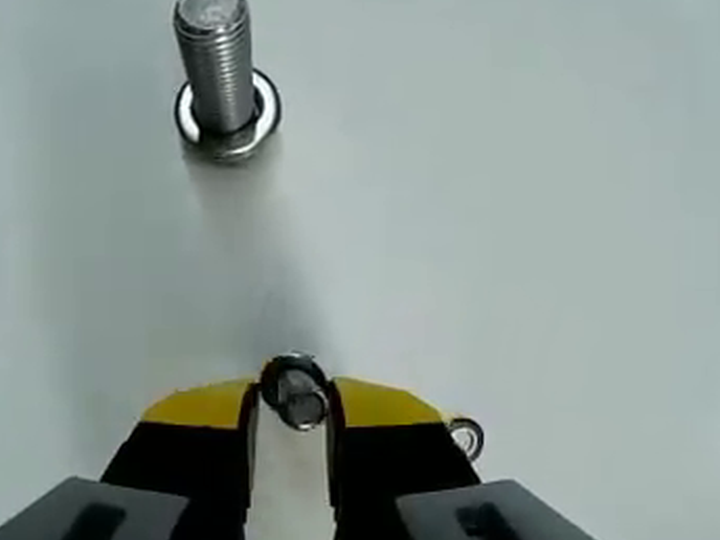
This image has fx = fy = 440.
Q1. The point at 28,400 vs the point at 530,377: is the first one farther from the camera? (yes/no)
A1. No.

Q2. How far away does the point at 13,413 sit from the point where this was shot (centimeters)?
A2. 11.7

Q3. What's the distance between the point at 47,120 and the point at 28,400 (centimeters)?
A3. 11.1

Q4. What distance separates the point at 306,497 from the camera (centimeters)?
A4. 13.6

Q5. The point at 47,120 vs the point at 639,178, which is nearer the lens?
A5. point at 47,120

Q6. Let me know the depth of the point at 277,51. Report lengths in centimeters.
A6. 16.1

